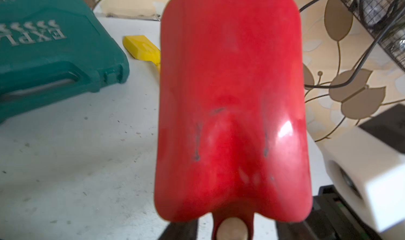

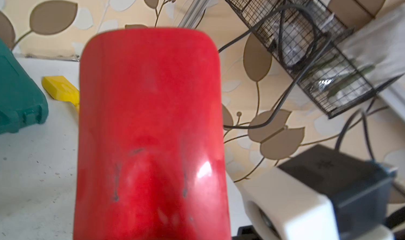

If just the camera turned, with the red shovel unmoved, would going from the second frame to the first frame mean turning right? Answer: no
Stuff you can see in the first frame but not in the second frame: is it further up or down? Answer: down
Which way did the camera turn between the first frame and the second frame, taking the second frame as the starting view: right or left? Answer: left
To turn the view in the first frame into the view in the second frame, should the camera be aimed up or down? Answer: up
